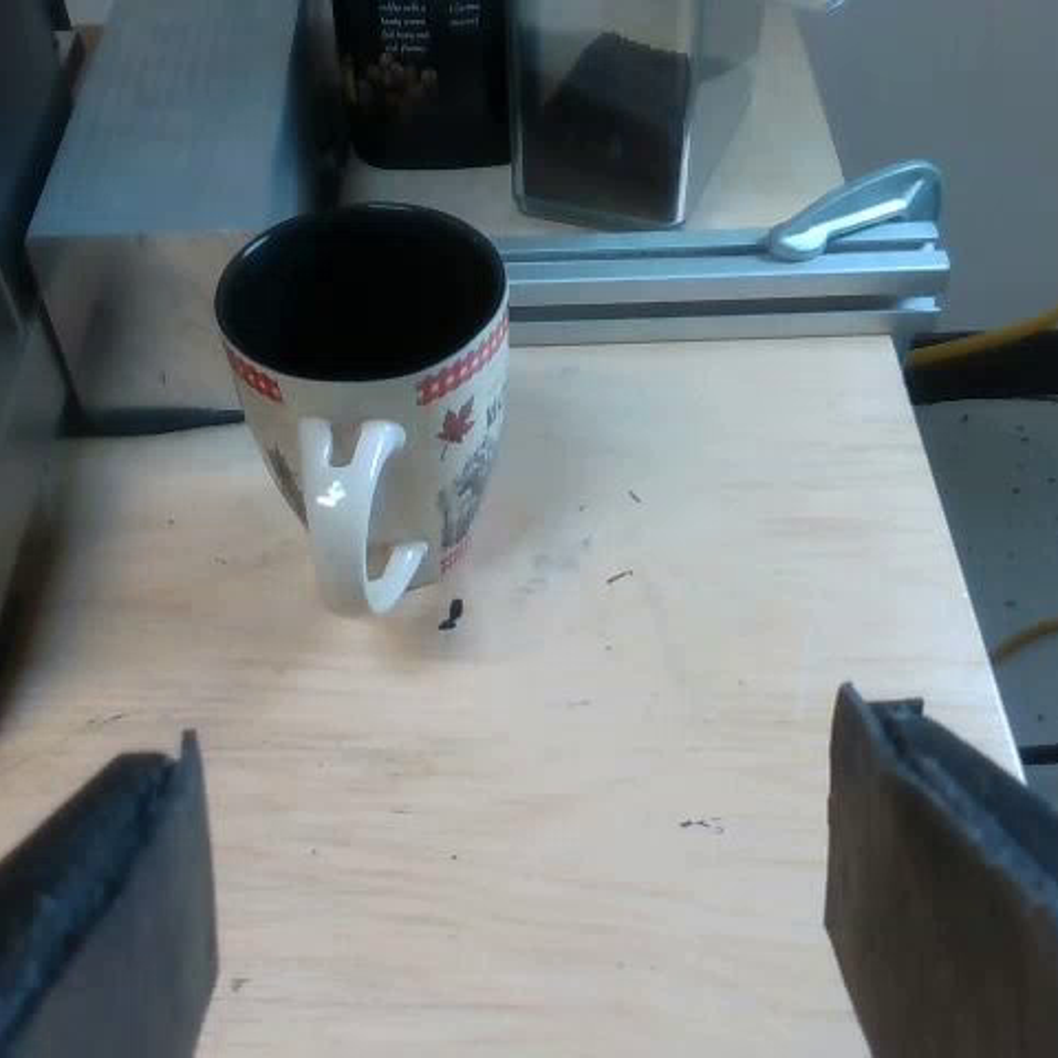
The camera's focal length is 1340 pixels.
the white mug grasp width (centimetres): 7.3
closer to viewer the white mug vs the rail: white mug
longest extent of the white mug (centimetres): 12.0
distance camera to the metal block (centimetres): 45.8
